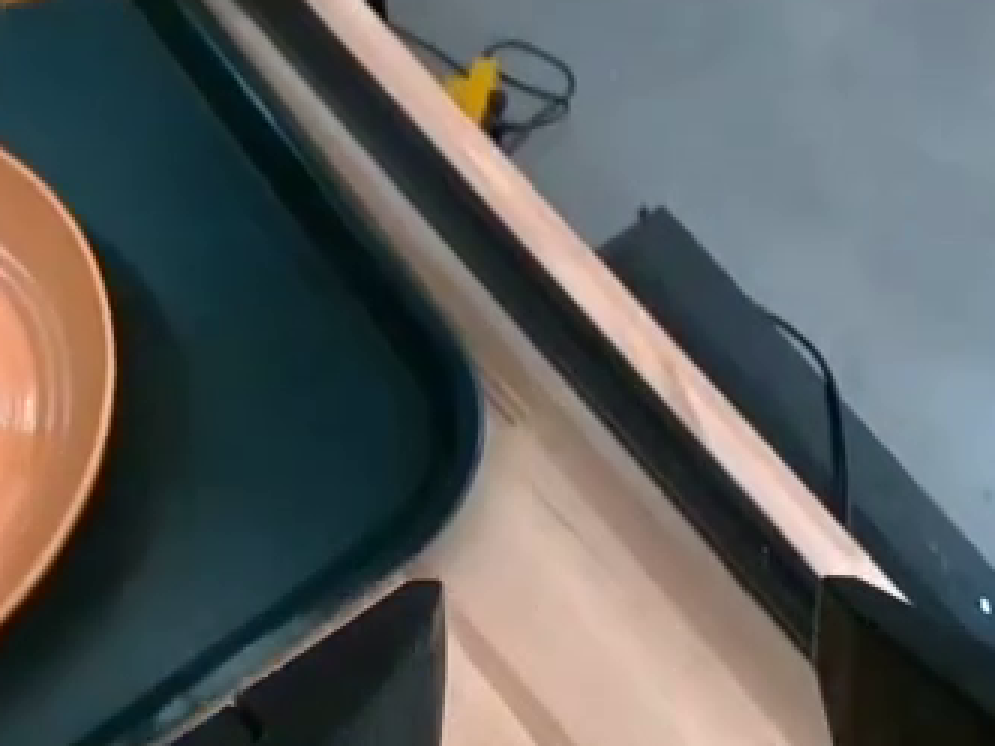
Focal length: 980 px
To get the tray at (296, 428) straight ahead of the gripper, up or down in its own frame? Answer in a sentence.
For pointing at the tray at (296, 428), the required vertical shift in gripper coordinates is down.
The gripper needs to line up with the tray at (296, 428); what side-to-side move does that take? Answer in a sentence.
Relative to the jaws, the side-to-side position of the tray is 109mm to the left.
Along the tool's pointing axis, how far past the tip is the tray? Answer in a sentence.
The fingertips would draw level with the tray after a forward move of 264mm.
